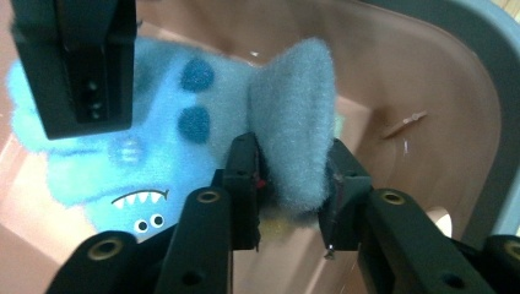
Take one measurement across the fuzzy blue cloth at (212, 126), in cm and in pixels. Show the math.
Real span ~ 10.1 cm
Edges: (47, 153), (333, 108)
Apparent span = sqrt((333 - 47)**2 + (153 - 108)**2) = 290 px
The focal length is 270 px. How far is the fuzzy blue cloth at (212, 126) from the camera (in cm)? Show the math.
Depth = focal length * real span / apparent span = 270 * 10.1 / 290 = 9.4 cm
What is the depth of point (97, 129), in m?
0.072
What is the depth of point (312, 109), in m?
0.085
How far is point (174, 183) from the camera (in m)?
0.095
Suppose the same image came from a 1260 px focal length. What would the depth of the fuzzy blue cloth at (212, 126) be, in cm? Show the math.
Depth = focal length * real span / apparent span = 1260 * 10.1 / 290 = 43.9 cm
